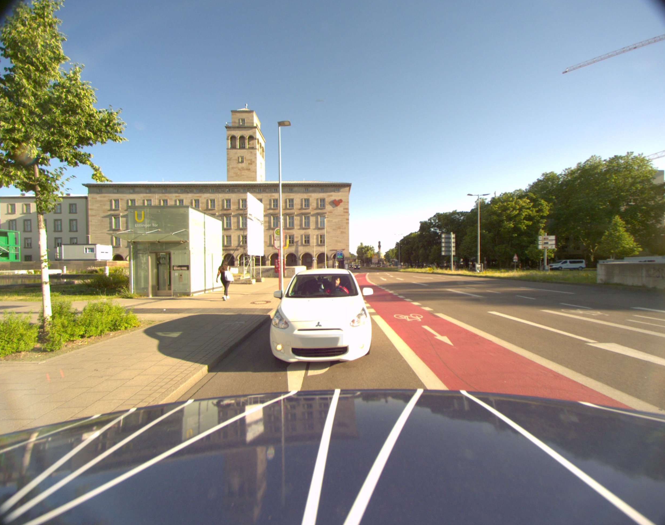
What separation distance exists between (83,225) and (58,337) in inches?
3076

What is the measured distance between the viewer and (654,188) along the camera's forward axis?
5057cm

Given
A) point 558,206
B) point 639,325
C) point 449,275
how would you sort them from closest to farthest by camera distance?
point 639,325 → point 449,275 → point 558,206

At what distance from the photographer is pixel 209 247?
13.4 meters

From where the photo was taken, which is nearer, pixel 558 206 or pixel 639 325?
pixel 639 325

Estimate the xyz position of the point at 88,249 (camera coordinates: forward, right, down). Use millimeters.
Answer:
(45354, -44087, -2318)

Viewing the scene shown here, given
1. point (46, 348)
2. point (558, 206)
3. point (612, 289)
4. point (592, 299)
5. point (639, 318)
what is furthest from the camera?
point (558, 206)

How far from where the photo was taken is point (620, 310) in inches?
287

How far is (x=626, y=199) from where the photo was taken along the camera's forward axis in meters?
59.4

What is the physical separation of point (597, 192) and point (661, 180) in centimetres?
2475

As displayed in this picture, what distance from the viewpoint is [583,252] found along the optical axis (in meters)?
67.8

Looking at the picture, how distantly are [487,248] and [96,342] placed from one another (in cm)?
6489

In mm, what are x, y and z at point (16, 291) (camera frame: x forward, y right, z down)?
(13444, -16887, 1560)

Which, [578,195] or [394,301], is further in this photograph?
[578,195]

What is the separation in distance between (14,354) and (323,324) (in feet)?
16.6

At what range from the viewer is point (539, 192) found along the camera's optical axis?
64860 millimetres

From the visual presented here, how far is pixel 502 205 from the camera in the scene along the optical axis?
182ft

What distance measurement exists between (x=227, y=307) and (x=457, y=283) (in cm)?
1535

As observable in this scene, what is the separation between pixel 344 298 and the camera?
5416 mm

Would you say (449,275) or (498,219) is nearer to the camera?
(449,275)

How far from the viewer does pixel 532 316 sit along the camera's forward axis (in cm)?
697

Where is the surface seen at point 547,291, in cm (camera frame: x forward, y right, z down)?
(1176, 1063, 144)

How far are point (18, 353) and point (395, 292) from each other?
43.2 feet
